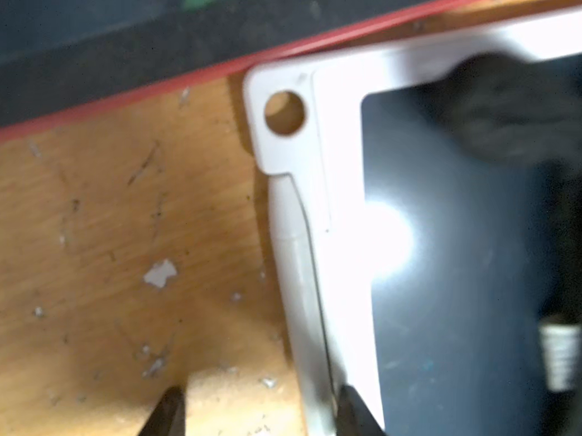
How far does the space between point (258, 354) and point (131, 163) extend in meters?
0.05

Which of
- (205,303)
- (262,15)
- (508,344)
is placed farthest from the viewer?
(508,344)

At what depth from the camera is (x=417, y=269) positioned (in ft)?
0.30

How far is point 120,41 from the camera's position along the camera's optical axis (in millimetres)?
59

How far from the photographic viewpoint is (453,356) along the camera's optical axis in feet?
0.34

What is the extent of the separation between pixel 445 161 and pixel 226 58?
0.05 m

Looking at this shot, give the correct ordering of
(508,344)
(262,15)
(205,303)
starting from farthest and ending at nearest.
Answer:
(508,344) > (205,303) > (262,15)

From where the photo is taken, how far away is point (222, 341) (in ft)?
0.29

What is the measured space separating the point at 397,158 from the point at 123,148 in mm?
54

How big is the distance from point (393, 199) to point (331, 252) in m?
0.02

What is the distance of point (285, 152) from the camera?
0.237ft

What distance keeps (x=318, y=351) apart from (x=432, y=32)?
6.8 cm

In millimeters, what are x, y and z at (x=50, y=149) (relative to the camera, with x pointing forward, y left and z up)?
(64, 45, 12)

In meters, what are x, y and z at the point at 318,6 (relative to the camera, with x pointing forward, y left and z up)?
(0.064, -0.005, 0.035)

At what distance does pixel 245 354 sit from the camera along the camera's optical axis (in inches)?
3.56

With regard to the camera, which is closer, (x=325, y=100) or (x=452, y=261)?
(x=325, y=100)

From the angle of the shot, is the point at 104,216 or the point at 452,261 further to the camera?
the point at 452,261

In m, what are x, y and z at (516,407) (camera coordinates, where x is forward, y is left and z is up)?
(0.113, -0.060, -0.047)

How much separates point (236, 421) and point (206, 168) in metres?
0.06

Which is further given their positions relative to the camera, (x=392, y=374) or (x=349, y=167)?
(x=392, y=374)

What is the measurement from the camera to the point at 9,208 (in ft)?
0.22

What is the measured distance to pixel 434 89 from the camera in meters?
0.07

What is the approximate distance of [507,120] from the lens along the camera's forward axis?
7.4 cm
